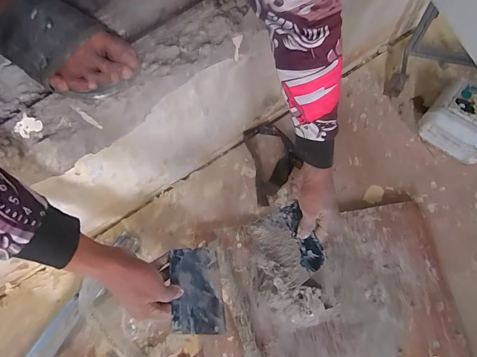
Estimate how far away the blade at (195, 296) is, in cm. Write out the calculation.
Edges: (195, 248), (200, 334)
Real size ≈ 14.3 cm
Apparent size = √((200 − 195)² + (334 − 248)²) = 86 px
Focal length ≈ 290 px
Depth = focal length × real size / apparent size = 290 × 14.3 / 86 = 48.2 cm
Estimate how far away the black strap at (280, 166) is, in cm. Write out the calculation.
Edges: (250, 128), (268, 205)
Real size ≈ 18.5 cm
Apparent size = √((268 − 250)² + (205 − 128)²) = 79 px
Depth = focal length × real size / apparent size = 290 × 18.5 / 79 = 67.9 cm
